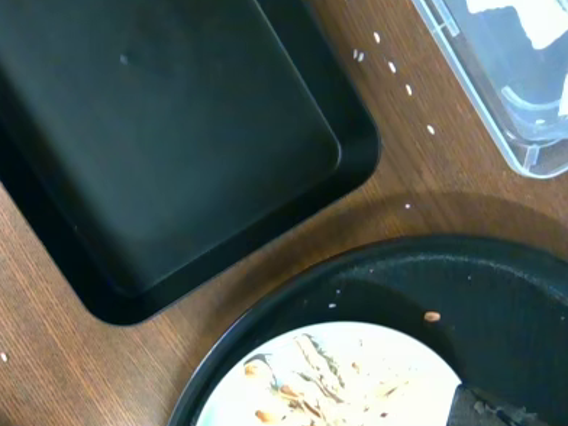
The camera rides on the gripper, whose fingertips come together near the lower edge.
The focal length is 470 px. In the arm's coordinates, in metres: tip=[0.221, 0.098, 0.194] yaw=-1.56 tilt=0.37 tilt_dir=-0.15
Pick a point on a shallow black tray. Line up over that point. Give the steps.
Shallow black tray: pixel (151, 129)
Going straight down, the gripper lands at: (204, 274)
Gap right in the image ≈ -0.032 m
Gap up in the image ≈ 0.087 m
Image right, in the arm's axes = (cos(yaw), sin(yaw)) = (cos(-1.56), sin(-1.56)) = (0.011, -1.000)
Image up, in the arm's axes = (-sin(yaw), cos(yaw)) = (1.000, 0.011)
Move = gap right × image right + gap up × image up = -0.032 × (0.011, -1.000) + 0.087 × (1.000, 0.011) = (0.087, 0.033) m
Target = tip + move = (0.221, 0.098) + (0.087, 0.033) = (0.308, 0.131) m
Distance to move = √(0.087² + 0.033²) = 0.093 m
Already lined up (within 0.02 m)? 0.093 ≥ 0.02, so no
